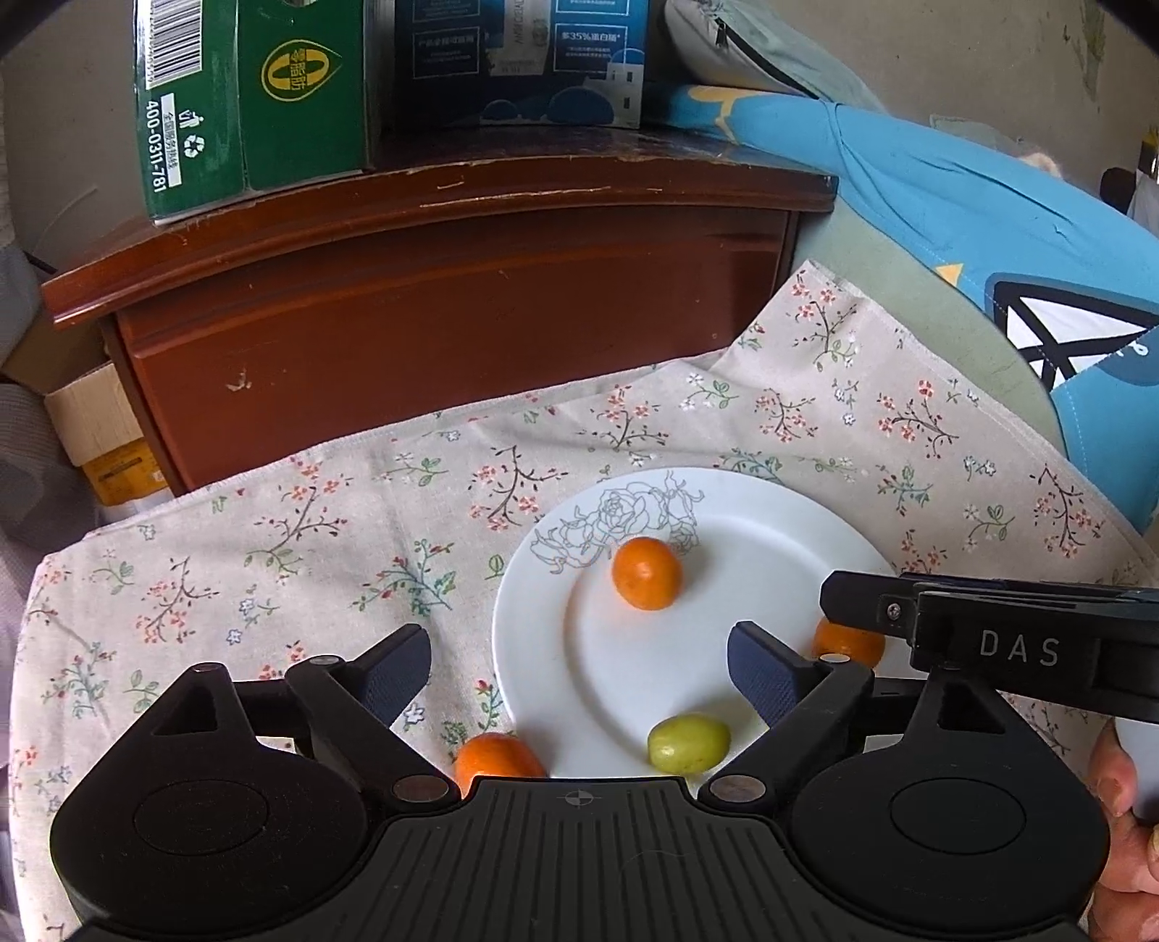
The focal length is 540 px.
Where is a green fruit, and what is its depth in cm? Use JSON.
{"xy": [689, 743], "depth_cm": 18.0}
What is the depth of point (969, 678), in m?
0.08
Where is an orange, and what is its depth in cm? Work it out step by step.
Pixel: (645, 567)
Edges: (646, 537), (646, 609)
Size in the image = 609 - 537 = 72 px
Physical size ≈ 3.3 cm
Depth = focal length * physical size / size in the image = 540 * 3.3 / 72 = 24.8 cm
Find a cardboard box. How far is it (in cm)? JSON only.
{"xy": [472, 60], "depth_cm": 36.9}
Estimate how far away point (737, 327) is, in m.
0.39
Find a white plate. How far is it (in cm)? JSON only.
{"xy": [589, 672], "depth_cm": 22.1}
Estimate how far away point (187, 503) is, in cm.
27.2
